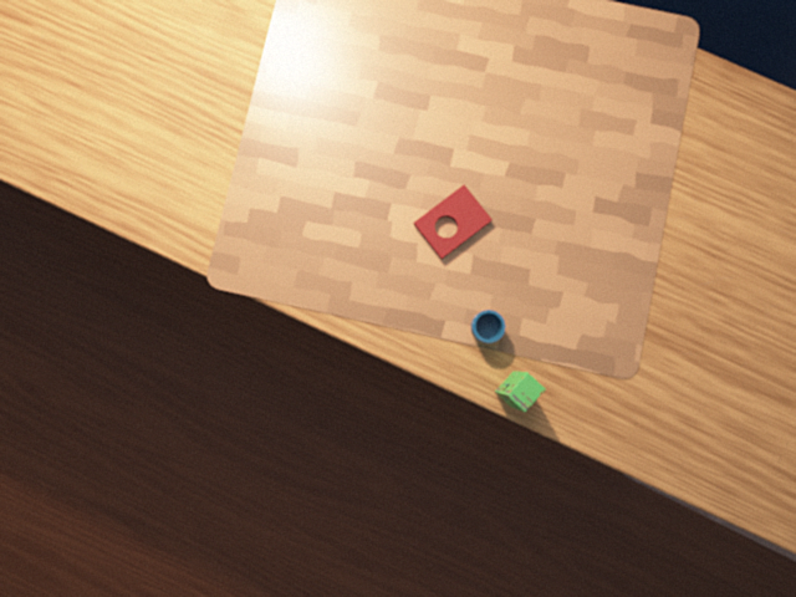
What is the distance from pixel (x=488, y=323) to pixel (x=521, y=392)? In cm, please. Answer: 11.0
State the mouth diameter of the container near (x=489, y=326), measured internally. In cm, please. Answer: 3.0
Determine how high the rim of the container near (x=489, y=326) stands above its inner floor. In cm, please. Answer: 2.4
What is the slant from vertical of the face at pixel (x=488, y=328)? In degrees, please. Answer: 89
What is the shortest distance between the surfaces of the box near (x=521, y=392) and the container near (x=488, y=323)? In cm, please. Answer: 4.1
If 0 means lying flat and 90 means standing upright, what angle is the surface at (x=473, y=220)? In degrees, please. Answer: 0
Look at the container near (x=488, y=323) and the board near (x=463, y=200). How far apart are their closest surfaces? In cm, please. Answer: 7.6
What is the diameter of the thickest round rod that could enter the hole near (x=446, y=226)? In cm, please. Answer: 2.7
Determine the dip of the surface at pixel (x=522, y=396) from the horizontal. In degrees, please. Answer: 0
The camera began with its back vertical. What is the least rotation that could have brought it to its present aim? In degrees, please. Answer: 84
